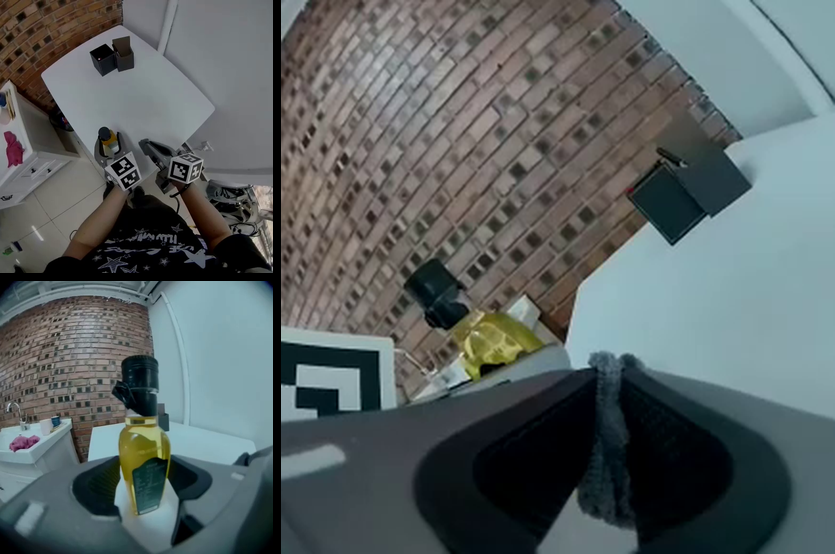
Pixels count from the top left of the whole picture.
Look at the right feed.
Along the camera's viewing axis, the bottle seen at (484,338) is 7.9 inches out.
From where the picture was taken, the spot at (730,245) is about 11.6 inches away.
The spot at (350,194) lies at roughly 37.5 inches from the camera.
